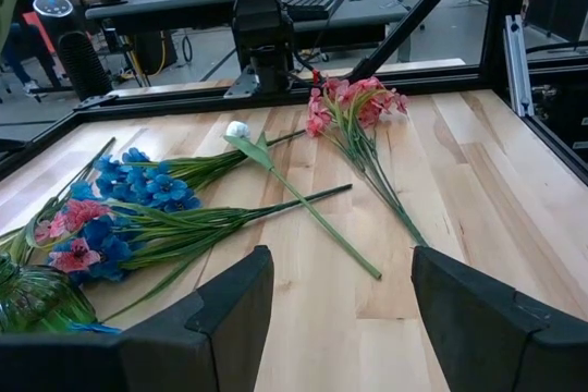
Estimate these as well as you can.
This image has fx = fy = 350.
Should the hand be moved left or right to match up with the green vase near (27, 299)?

left

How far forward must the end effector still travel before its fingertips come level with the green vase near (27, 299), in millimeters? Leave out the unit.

96

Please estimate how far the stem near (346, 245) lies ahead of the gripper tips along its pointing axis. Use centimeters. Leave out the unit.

18.1

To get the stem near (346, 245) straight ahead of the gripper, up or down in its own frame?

down

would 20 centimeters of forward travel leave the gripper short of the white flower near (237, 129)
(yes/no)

yes

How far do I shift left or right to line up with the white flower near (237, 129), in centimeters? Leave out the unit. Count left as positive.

11.2

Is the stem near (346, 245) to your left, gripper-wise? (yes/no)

no

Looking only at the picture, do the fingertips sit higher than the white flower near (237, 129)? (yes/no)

no

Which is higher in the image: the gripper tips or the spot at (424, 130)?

the spot at (424, 130)

